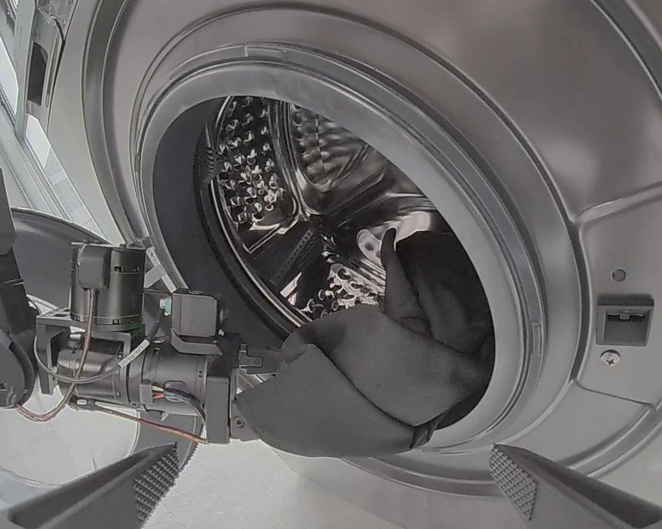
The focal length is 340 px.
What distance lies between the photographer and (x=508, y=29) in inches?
3.02

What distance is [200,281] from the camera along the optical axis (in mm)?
326

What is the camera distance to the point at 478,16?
0.079 metres

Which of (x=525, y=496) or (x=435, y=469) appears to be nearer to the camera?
(x=525, y=496)

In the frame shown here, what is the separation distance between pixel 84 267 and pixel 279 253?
1.075ft

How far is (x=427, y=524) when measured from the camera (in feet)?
1.193

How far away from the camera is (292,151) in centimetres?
52.3

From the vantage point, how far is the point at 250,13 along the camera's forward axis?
0.118 m

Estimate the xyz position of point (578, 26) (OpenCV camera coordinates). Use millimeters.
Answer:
(64, -63, 64)

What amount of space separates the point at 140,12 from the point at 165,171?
0.394ft

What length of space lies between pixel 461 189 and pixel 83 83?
0.279 meters

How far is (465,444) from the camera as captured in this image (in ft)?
0.680

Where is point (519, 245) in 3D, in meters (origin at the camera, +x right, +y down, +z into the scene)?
(0.069, -0.007, 0.114)

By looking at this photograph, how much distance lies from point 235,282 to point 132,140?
18.4 cm

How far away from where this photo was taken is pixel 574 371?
128 mm

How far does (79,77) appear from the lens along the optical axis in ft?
0.673

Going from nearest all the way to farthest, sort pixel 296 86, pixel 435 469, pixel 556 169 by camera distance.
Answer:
pixel 556 169, pixel 296 86, pixel 435 469

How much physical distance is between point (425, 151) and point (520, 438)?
0.178 metres

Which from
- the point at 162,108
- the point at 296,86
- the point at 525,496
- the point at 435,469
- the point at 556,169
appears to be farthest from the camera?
the point at 435,469

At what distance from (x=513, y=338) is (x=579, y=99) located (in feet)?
0.328

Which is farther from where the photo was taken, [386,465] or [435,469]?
[386,465]

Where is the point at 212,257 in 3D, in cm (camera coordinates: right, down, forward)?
(-12.3, -0.8, 33.8)

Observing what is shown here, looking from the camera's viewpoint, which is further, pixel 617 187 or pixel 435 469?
pixel 435 469
